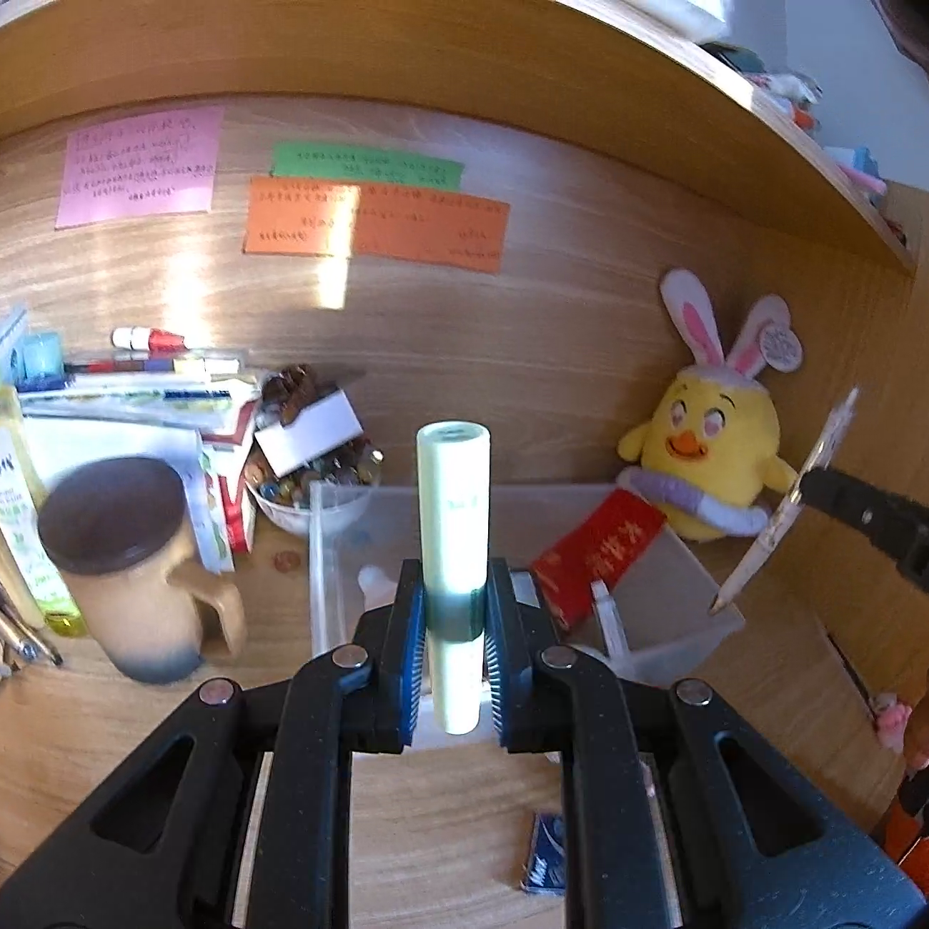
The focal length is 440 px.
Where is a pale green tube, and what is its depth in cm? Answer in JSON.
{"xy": [450, 449], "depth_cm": 9.0}
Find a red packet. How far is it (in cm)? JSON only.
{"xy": [617, 534], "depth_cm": 31.9}
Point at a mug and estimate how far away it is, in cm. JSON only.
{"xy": [117, 534], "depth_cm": 15.7}
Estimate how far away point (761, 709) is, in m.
0.239
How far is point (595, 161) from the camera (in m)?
0.309
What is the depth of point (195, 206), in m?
0.244
